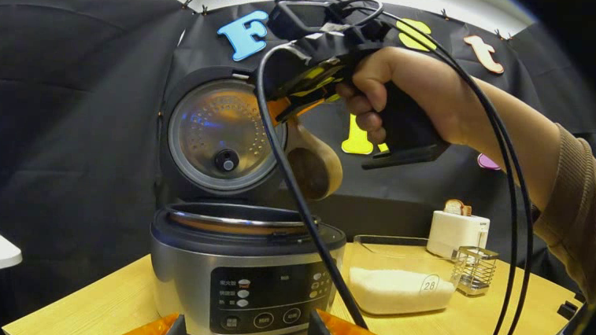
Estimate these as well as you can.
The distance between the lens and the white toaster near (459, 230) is 57.8 centimeters.
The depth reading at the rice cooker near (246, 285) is 16.0 centimeters.
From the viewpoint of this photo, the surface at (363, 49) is 16.9 centimeters away.
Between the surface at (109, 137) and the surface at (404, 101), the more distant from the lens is the surface at (109, 137).
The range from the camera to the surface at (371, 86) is 17.9 centimeters.
